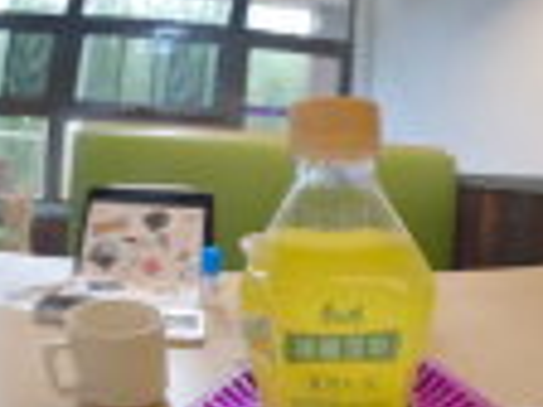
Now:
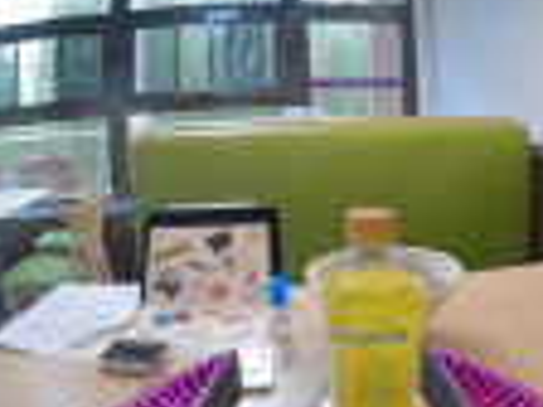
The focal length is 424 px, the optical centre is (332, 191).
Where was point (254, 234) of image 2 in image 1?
[190, 217]
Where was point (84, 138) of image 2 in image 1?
[21, 140]
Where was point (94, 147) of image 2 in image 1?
[28, 152]
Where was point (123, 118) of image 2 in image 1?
[62, 122]
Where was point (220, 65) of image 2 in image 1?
[161, 81]
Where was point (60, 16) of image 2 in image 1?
[16, 11]
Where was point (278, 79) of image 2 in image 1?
[216, 101]
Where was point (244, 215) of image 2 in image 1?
[182, 199]
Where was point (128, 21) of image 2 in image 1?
[80, 26]
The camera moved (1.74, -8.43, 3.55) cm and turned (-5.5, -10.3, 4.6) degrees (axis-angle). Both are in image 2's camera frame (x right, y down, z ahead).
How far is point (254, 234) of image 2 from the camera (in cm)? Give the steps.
Same point in image 1: (190, 217)
Lens distortion: too large to triangulate
Depth ≈ 70.8 cm
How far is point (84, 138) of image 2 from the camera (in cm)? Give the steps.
Same point in image 1: (21, 140)
Lens distortion: too large to triangulate
Depth ≈ 279.8 cm
